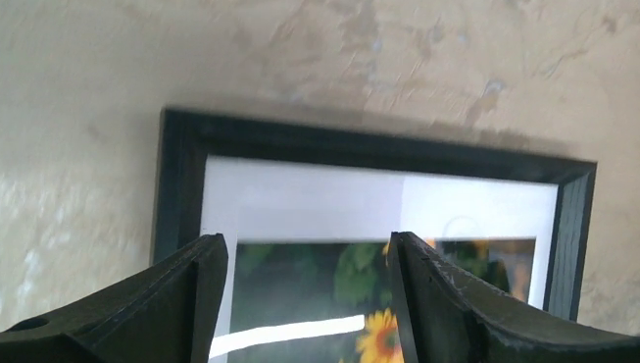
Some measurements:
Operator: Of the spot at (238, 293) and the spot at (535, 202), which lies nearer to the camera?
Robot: The spot at (238, 293), it seems.
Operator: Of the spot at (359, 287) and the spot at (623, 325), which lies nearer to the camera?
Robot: The spot at (359, 287), it seems.
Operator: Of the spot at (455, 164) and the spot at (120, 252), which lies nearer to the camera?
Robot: The spot at (120, 252), it seems.
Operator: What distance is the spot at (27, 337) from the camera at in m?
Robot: 0.059 m, roughly.
